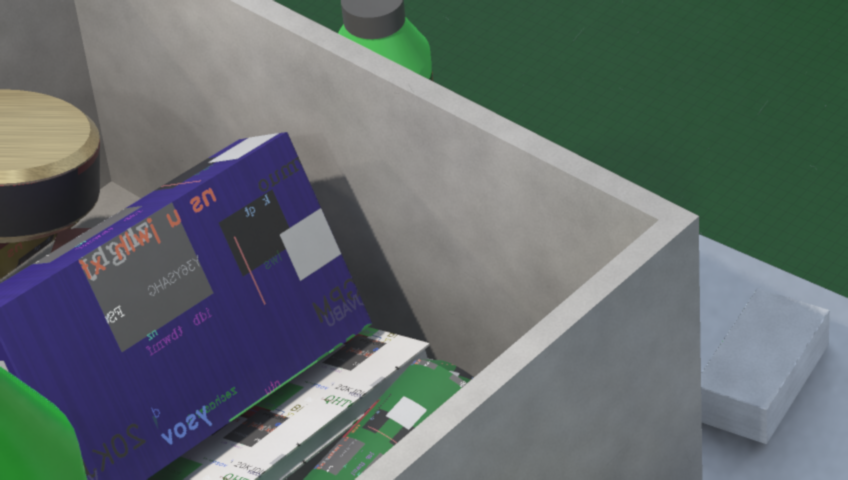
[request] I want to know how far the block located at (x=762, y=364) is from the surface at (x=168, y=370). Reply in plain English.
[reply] It's about 0.27 metres.
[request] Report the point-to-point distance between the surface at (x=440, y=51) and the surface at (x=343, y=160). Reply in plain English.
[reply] That's roughly 1.44 metres.
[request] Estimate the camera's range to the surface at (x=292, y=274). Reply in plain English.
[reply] That's 1.17 metres.
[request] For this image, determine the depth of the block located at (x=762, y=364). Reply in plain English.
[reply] Estimated at 1.21 metres.
